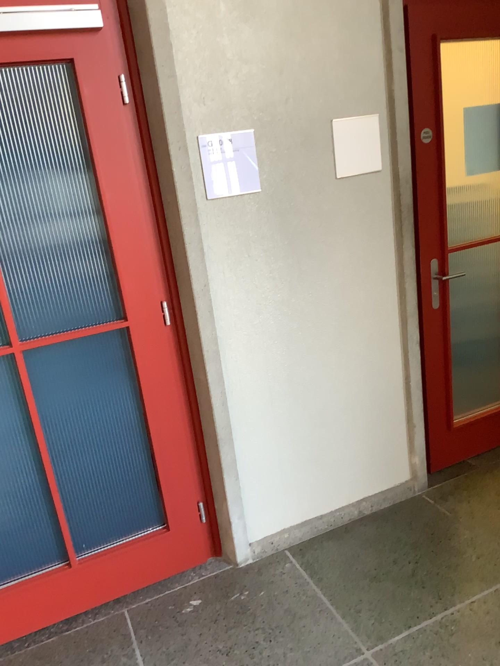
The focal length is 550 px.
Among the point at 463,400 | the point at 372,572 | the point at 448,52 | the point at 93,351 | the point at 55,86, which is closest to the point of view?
the point at 55,86

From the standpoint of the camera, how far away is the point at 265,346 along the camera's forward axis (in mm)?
2195

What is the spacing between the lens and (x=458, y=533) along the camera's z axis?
231cm

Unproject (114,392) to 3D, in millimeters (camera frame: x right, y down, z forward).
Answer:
(-498, 249, 2055)

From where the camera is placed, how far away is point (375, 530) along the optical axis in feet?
7.88

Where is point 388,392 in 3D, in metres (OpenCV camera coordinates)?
(0.63, 0.30, 2.49)

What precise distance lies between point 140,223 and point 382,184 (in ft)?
3.28

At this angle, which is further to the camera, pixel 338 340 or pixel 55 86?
pixel 338 340

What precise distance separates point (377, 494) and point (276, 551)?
0.56m

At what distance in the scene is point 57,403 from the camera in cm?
197

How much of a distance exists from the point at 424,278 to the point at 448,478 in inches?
39.7

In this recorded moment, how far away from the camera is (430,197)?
243cm

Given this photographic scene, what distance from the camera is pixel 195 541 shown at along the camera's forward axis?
91.7 inches

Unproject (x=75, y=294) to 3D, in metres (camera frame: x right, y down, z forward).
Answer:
(-0.61, -0.11, 1.94)

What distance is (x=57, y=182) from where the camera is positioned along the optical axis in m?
1.85

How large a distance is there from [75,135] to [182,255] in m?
0.53

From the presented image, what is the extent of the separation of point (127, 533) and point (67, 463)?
41cm

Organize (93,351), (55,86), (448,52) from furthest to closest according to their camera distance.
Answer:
(448,52), (93,351), (55,86)

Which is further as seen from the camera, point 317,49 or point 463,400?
point 463,400

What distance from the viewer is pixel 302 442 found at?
2.36 metres

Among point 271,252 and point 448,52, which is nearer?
point 271,252

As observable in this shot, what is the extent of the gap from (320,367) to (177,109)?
1147 mm

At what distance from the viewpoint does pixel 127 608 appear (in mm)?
2150
